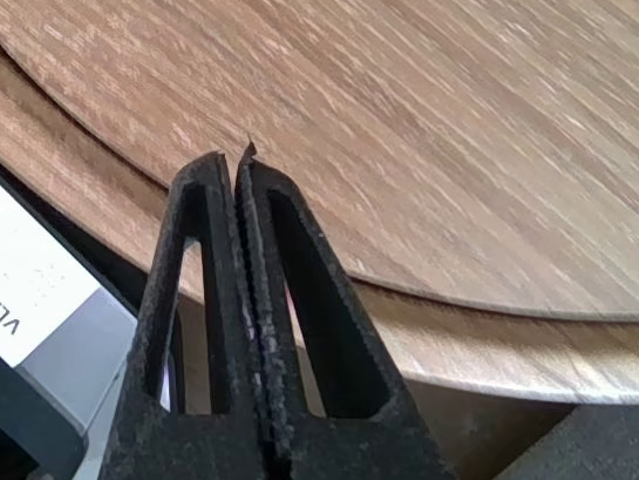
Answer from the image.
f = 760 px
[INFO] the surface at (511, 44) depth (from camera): 16.0 cm.
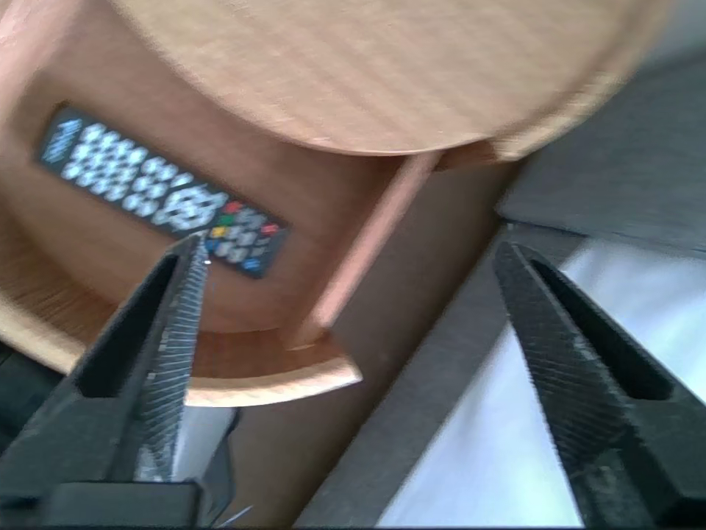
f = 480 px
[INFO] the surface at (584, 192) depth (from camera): 66.7 cm.
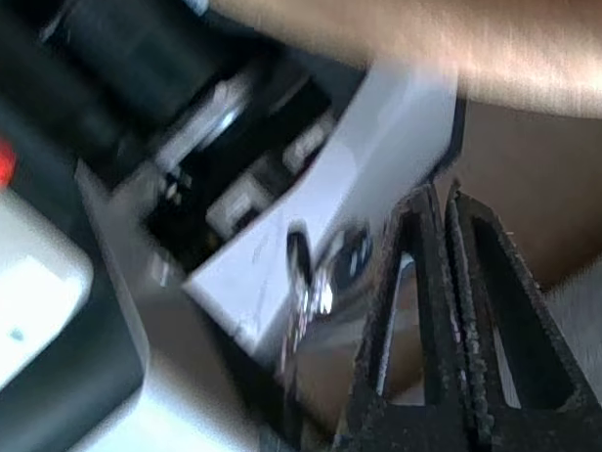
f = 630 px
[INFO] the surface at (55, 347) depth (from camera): 23.3 cm.
